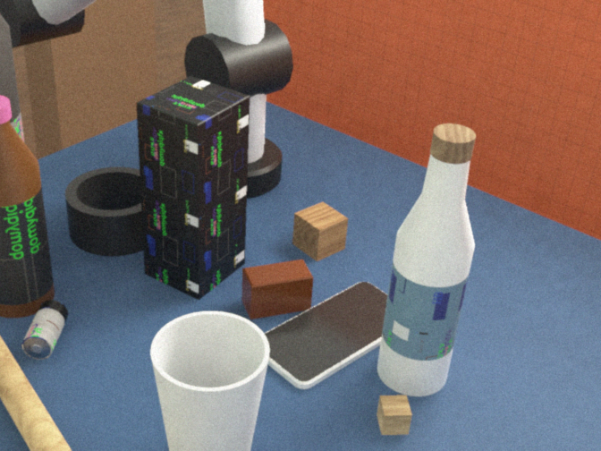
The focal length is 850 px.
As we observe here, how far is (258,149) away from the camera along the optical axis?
0.961m

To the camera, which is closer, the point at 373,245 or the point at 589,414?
the point at 589,414

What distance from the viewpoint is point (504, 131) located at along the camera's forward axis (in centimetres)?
102.7

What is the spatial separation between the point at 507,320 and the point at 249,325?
0.308 metres

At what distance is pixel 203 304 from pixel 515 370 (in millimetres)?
288

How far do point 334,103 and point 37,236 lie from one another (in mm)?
551

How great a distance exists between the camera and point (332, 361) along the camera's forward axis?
73.4 cm

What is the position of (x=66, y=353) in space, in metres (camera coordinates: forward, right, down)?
(0.734, -0.203, 0.110)

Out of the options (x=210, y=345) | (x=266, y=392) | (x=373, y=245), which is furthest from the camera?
(x=373, y=245)

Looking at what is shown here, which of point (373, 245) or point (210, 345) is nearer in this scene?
point (210, 345)

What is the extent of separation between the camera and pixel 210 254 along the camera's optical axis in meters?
0.794

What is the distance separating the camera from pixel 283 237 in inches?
35.53

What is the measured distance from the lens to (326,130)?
111.7 cm

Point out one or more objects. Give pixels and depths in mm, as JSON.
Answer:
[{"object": "block", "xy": [319, 231], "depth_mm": 849}, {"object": "bottle", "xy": [429, 272], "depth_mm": 648}, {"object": "battery", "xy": [45, 329], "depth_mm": 720}, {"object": "cube", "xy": [393, 414], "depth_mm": 669}]

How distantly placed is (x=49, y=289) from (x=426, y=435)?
362 mm

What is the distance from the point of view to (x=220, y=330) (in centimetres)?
62.0

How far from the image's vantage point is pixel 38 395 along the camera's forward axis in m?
0.690

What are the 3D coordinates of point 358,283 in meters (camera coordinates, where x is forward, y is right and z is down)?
(0.830, 0.056, 0.056)
